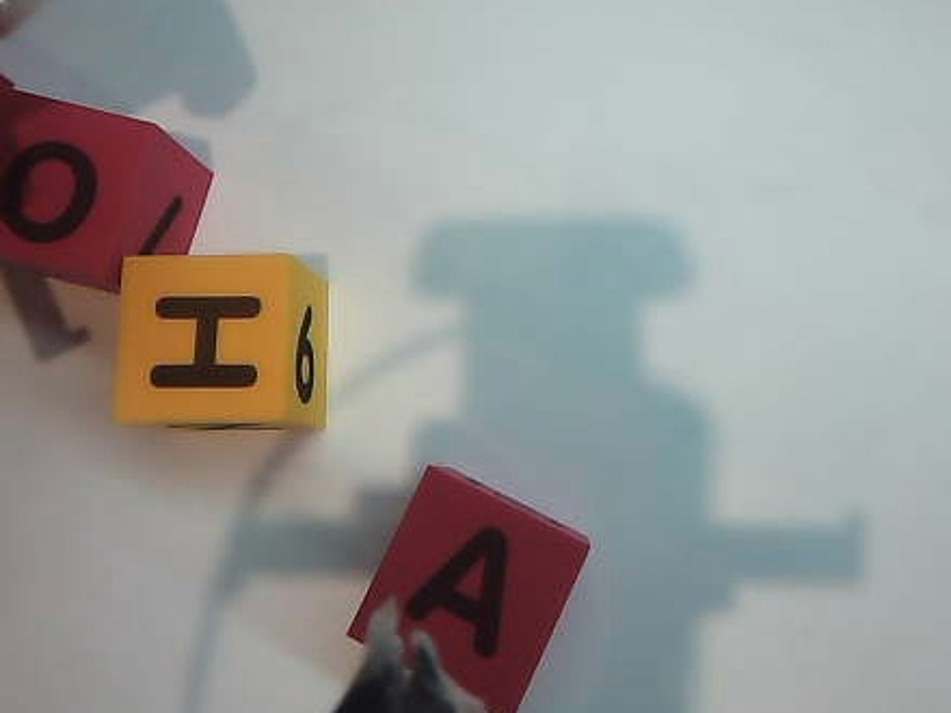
the red block located at (78, 186) L/R of the fingertips ... left
the red block located at (78, 186) along-axis distance ahead of gripper ... 20.4 centimetres
